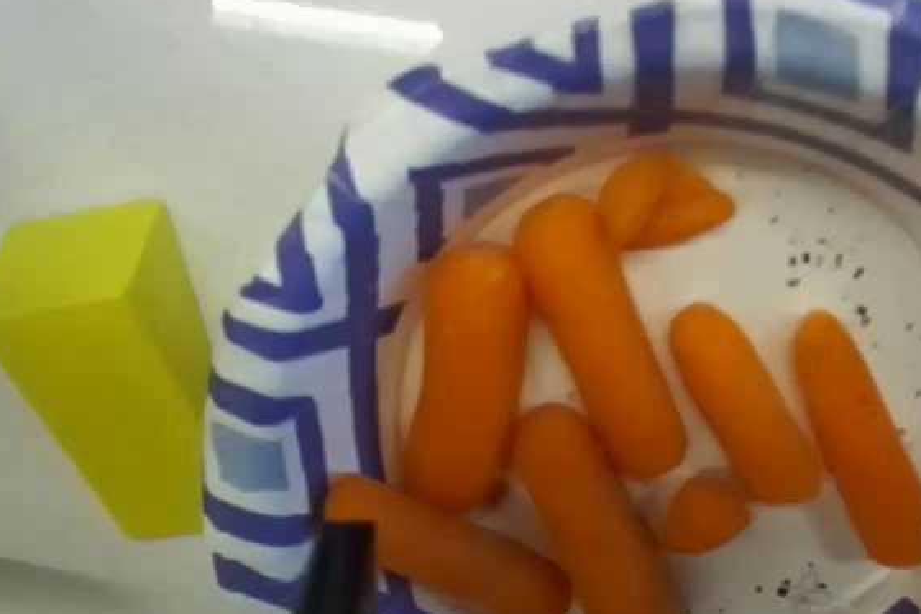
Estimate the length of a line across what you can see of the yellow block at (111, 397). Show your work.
Real span ≈ 6.3 cm
Edges: (53, 217), (156, 537)
Span in the image = √((156 - 53)² + (537 - 217)²) = 336 px
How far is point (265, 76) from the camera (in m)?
0.20
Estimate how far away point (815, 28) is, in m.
0.15
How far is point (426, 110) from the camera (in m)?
0.16
